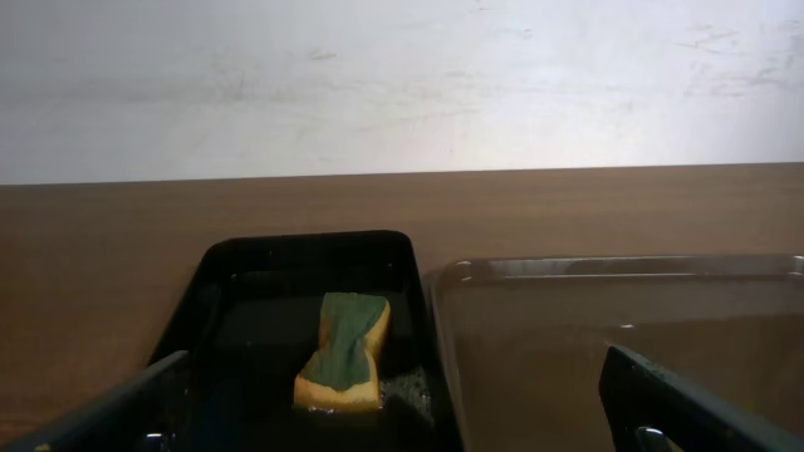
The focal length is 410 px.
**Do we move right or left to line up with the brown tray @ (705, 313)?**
right

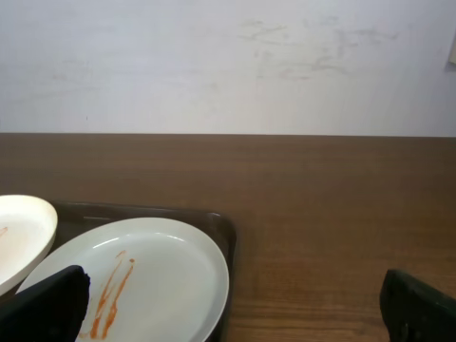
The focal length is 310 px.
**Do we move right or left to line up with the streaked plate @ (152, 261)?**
left

